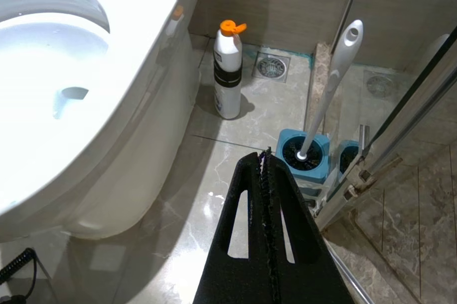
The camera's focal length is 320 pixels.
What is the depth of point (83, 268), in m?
0.67
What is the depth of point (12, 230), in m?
0.36
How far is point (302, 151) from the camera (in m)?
0.56
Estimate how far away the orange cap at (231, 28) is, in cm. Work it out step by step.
Real size ≈ 5.0 cm
Opposite edges: (220, 28), (246, 28)
Size in pixels = 246 - 220 = 26 px
Distance = focal length × real size / size in pixels = 320 × 5.0 / 26 = 61.5 cm
